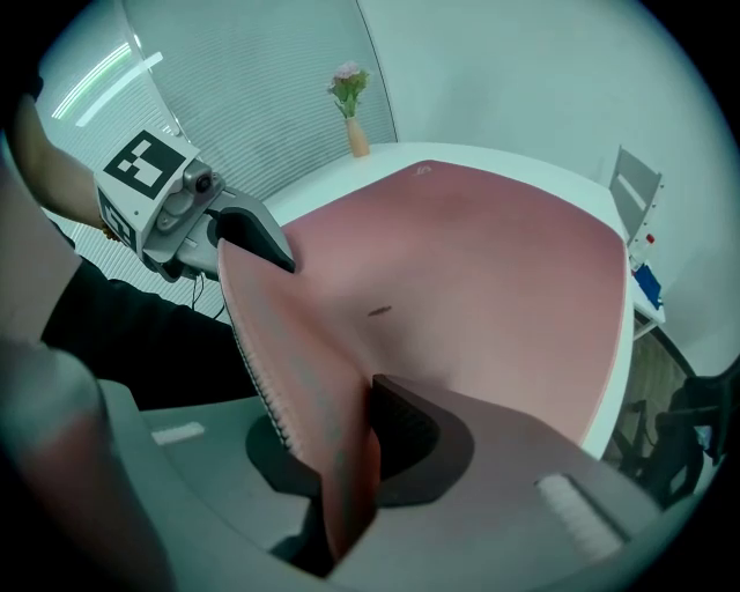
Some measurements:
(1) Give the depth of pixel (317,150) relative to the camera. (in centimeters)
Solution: Roughly 67.8 centimeters
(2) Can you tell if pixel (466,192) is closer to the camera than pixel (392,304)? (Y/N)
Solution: N
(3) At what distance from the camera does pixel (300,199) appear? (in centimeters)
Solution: Roughly 37.9 centimeters
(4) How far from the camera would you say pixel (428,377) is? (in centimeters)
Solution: Roughly 11.6 centimeters
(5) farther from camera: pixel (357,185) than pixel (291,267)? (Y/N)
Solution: Y
